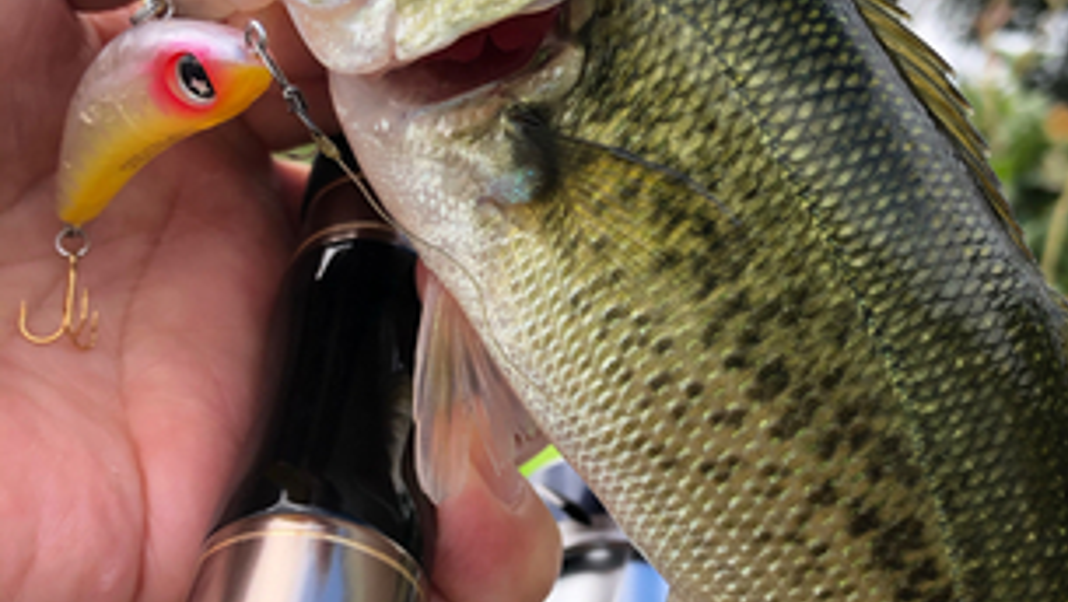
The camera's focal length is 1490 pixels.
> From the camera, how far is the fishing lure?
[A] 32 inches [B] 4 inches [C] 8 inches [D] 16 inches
C
